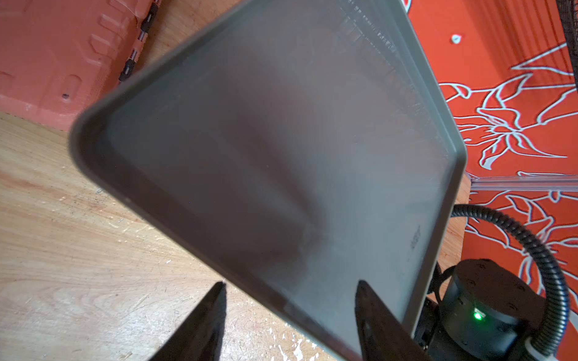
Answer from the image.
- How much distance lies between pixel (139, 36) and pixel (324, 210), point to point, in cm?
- Roughly 25.6 cm.
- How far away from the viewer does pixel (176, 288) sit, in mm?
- Roughly 257 mm.
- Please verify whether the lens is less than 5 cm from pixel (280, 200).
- No.
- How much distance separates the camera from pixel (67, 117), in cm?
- Roughly 17.1 cm.
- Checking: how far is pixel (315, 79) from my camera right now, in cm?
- Roughly 11.2 cm.
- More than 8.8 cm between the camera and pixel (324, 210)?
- Yes.
